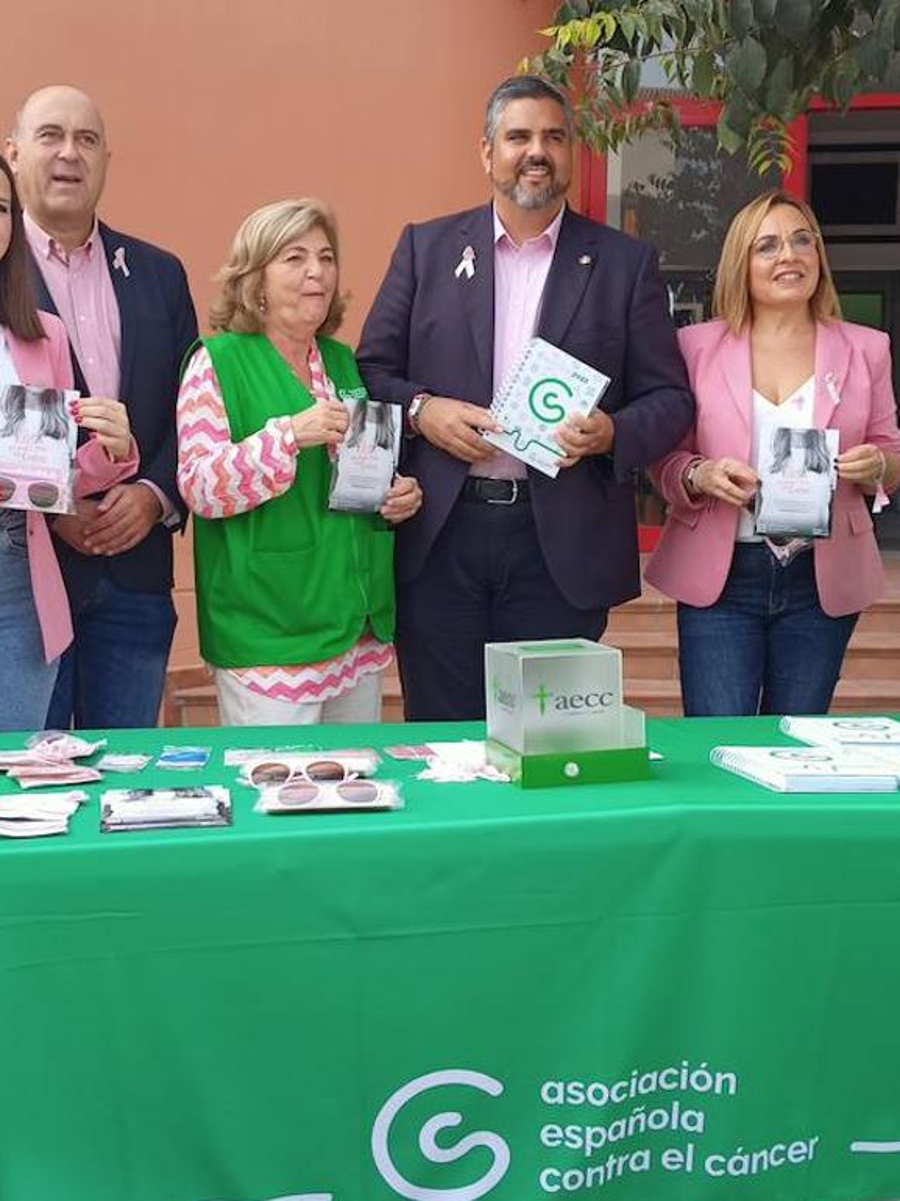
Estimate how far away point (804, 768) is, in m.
2.442
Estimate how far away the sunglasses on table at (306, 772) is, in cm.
244.7
